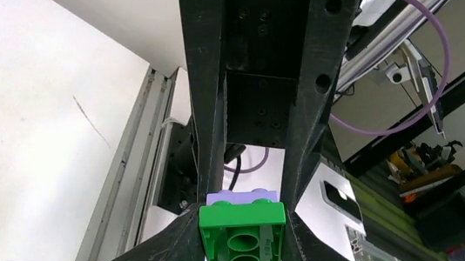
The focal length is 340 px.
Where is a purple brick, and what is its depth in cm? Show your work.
Pixel: (259, 194)
Edges: (206, 197), (277, 195)
Apparent size = sqrt((277 - 206)^2 + (197 - 195)^2) = 71 px
Physical size ≈ 3.0 cm
Distance = focal length * physical size / apparent size = 340 * 3.0 / 71 = 14.4 cm
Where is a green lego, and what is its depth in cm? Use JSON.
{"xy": [241, 233], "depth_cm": 13.1}
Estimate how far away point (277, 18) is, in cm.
16.6
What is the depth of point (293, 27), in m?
0.168
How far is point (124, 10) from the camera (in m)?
0.661
